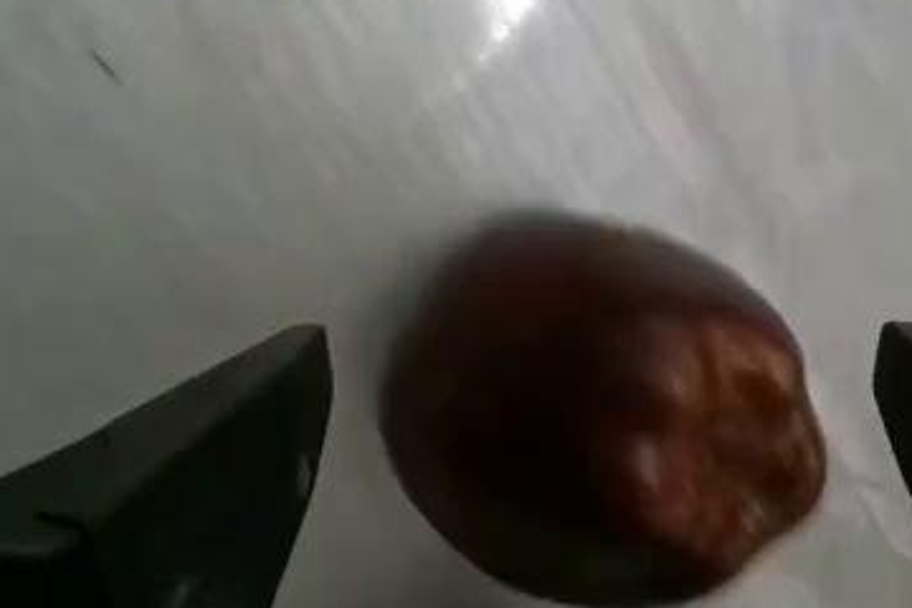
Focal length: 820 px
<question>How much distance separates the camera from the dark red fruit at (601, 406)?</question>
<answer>approximately 5.2in</answer>
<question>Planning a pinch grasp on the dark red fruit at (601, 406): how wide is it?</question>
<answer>approximately 3.5in</answer>
